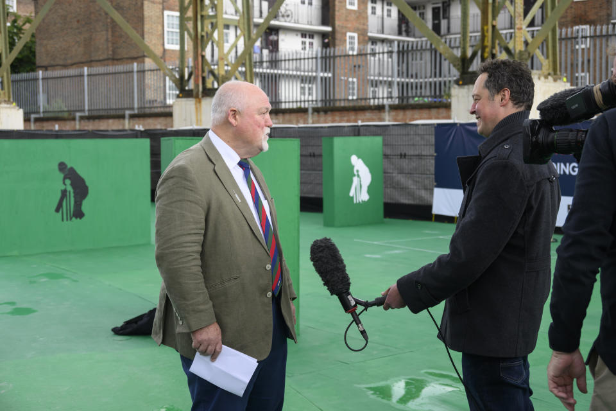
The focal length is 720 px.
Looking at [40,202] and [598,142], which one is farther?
[40,202]

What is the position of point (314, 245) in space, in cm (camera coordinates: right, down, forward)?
(3, 18, 326)

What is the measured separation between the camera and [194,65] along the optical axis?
725 inches

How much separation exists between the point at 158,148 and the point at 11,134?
3.90 m

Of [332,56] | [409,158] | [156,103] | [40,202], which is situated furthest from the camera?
[156,103]

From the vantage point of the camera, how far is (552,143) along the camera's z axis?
2.39 meters

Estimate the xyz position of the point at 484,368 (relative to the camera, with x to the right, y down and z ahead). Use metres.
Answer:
(0.72, 0.66, 2.91)

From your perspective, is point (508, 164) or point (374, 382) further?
point (374, 382)

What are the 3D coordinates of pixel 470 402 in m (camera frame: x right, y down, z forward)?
(0.69, 0.84, 3.06)

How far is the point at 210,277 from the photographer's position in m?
3.02

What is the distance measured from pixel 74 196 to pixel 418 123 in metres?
7.34

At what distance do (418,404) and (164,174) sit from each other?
2.47 meters

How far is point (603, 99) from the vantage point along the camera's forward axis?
7.10ft

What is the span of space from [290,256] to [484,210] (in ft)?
11.3

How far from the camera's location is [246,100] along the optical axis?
3168 millimetres

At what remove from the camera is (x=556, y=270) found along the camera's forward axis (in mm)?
2266

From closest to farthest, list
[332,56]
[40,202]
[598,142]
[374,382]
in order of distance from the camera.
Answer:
[598,142], [374,382], [40,202], [332,56]

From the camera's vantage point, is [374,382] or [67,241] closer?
[374,382]

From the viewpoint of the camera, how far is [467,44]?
1395 centimetres

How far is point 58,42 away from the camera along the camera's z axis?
40.6m

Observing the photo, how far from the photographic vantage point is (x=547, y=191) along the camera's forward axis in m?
2.89

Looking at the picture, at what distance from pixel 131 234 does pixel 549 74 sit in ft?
29.7

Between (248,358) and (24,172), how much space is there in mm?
8803
